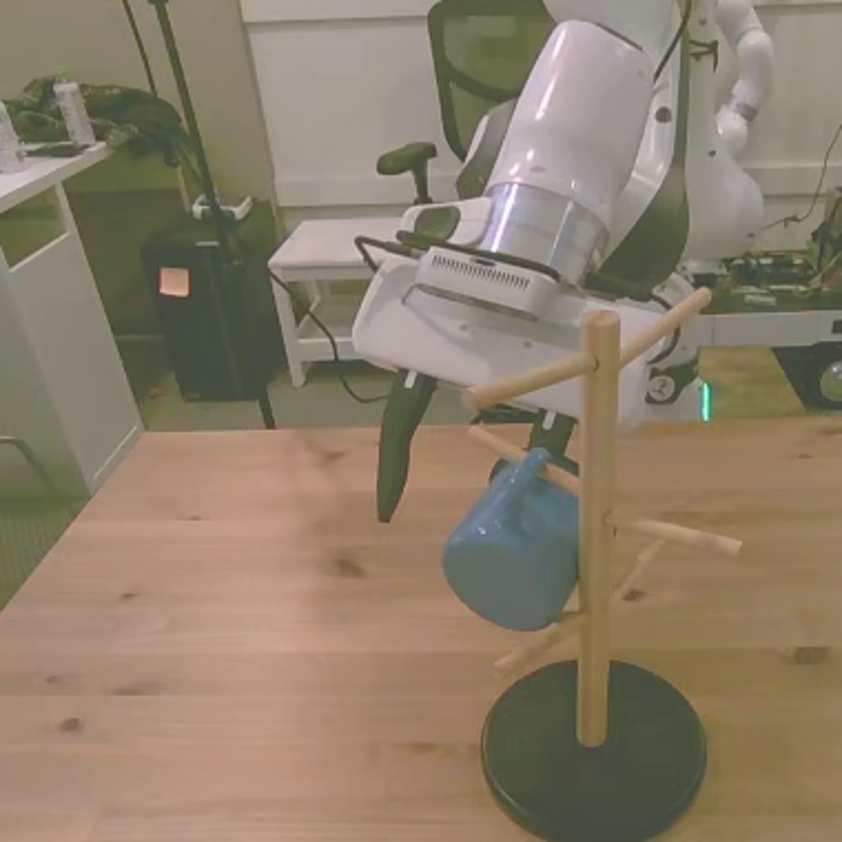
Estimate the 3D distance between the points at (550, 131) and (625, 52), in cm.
7.5
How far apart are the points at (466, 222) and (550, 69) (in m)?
0.11
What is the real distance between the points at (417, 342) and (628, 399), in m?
0.15
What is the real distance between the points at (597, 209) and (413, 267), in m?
0.13
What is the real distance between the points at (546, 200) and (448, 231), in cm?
6.7
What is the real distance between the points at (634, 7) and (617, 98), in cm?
20.1
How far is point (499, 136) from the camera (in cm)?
59.8
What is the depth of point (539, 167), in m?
0.55
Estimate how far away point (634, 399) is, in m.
0.54
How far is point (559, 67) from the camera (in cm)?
55.0
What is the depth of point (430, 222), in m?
0.57
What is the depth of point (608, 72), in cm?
54.8
